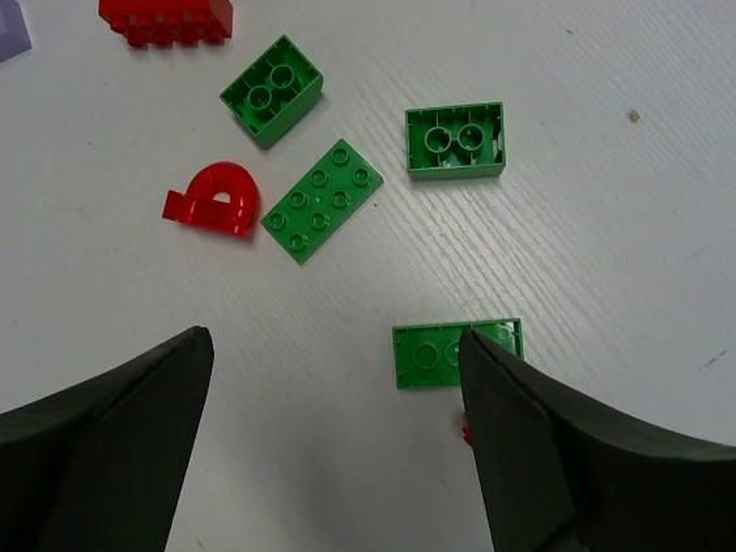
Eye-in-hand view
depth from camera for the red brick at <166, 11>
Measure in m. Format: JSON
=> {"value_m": 0.268}
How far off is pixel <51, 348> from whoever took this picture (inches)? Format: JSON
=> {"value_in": 11.7}
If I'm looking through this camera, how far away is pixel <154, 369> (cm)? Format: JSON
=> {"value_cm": 10.8}
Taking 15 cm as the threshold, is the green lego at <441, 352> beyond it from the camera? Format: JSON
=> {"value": true}
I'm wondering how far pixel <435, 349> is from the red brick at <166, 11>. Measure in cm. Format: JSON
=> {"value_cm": 22.7}
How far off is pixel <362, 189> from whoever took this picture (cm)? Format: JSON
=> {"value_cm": 27.0}
